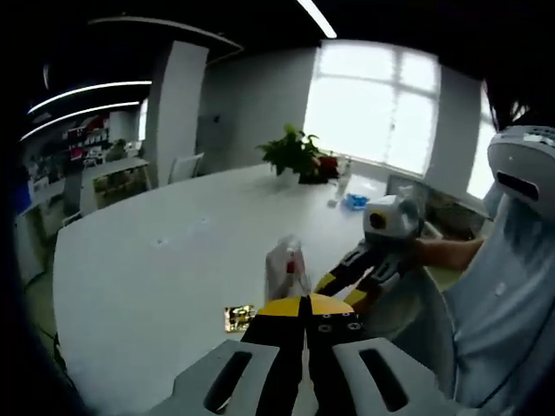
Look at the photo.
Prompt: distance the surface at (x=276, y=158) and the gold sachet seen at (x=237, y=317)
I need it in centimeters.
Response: 92.3 cm

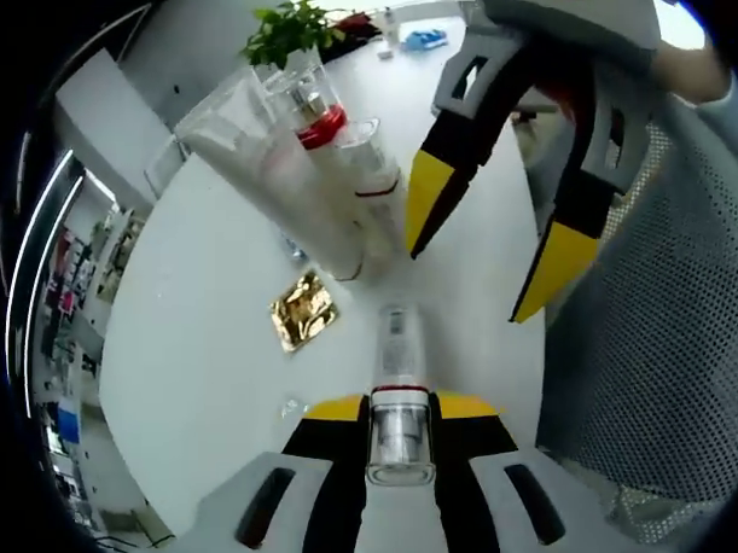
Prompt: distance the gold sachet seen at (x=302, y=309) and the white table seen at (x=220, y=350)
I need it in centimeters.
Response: 12.7 cm

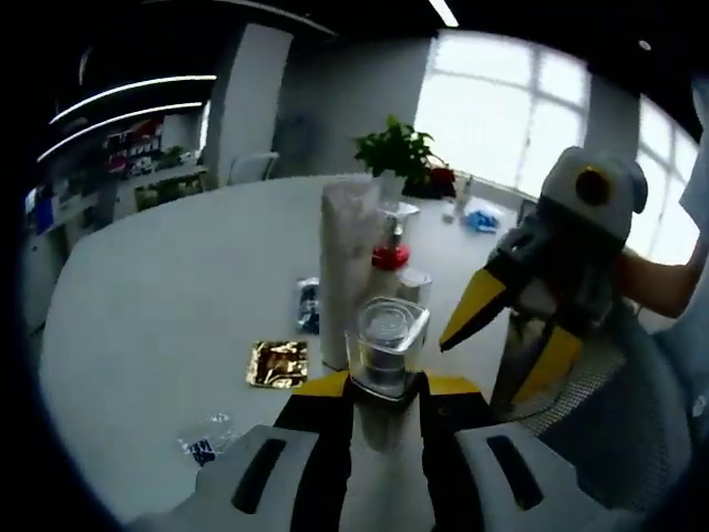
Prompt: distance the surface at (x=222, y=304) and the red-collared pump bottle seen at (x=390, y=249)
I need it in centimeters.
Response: 25.2 cm

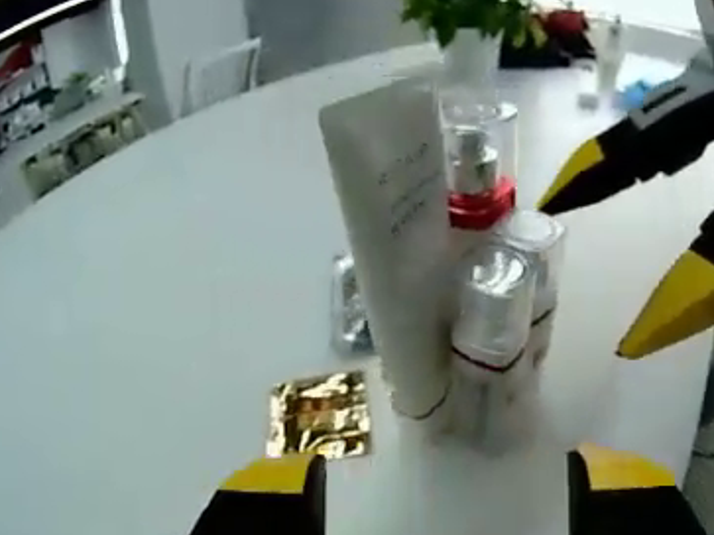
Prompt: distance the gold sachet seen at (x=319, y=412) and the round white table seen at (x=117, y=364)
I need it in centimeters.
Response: 19.8 cm

